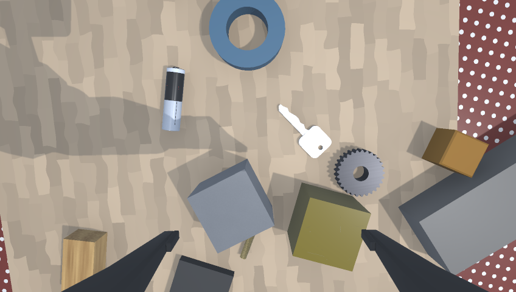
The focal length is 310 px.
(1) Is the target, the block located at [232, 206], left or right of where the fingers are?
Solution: Relative to the end effector, the block located at [232, 206] falls on the left.
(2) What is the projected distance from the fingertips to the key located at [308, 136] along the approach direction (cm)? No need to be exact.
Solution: The gripper's remaining advance to be level with the key located at [308, 136] is 12 centimetres.
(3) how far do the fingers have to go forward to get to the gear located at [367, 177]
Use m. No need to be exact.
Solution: The approach-axis offset between the TCP and the gear located at [367, 177] is 0.11 metres.
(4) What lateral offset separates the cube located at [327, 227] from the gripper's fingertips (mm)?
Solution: The lateral move that lines the hand up with the cube located at [327, 227] is 43 millimetres to the right.
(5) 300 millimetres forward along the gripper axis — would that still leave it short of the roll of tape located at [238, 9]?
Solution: no
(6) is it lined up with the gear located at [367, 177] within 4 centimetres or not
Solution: no
